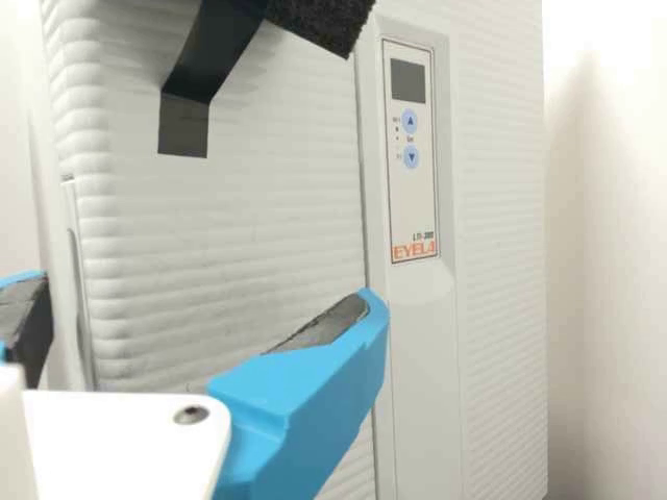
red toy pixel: can't see any red toy
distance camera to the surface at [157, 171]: 6.1 in
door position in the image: [235, 218]
